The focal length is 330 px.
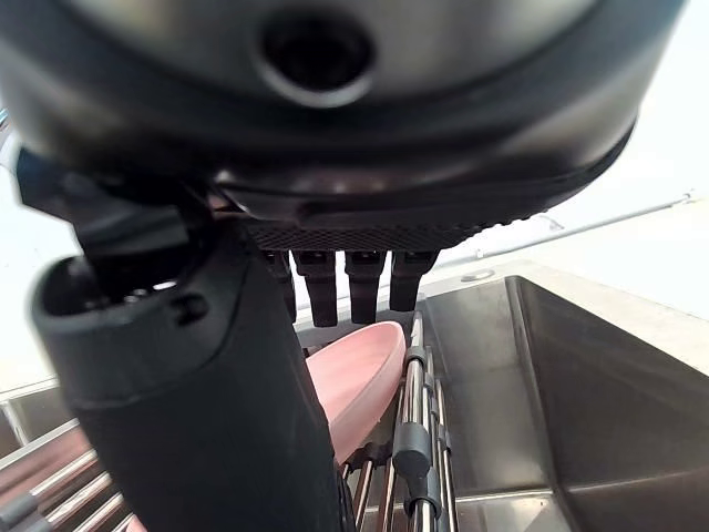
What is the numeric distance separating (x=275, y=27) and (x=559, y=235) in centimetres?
46.1

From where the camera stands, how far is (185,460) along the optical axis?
0.052 metres

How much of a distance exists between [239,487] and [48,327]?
0.126 feet

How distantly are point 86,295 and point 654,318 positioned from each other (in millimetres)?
189

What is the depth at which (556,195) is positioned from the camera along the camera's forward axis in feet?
0.205

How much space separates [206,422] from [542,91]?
6.8 centimetres

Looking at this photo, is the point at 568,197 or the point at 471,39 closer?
the point at 471,39

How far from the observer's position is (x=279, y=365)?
6.1cm

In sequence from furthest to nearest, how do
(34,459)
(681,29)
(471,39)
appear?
(681,29)
(34,459)
(471,39)

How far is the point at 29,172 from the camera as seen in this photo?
0.164 ft

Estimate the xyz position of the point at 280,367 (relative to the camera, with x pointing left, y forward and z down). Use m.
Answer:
(0.013, 0.062, 0.017)

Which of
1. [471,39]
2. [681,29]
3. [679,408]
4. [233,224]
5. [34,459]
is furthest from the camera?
[681,29]

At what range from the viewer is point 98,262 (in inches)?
2.13

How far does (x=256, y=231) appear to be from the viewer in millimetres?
77

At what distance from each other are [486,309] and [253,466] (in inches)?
11.09

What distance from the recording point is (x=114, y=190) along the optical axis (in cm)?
5.1

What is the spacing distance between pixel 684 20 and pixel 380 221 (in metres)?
0.500

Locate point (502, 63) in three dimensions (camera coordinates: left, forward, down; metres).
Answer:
(-0.019, 0.042, -0.027)

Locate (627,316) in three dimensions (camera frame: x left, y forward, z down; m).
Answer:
(-0.122, 0.148, 0.017)

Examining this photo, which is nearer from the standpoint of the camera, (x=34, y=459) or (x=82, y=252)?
(x=82, y=252)

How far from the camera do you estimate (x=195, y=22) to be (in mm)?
39

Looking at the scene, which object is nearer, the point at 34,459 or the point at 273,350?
the point at 273,350

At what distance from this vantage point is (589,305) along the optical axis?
0.172 meters
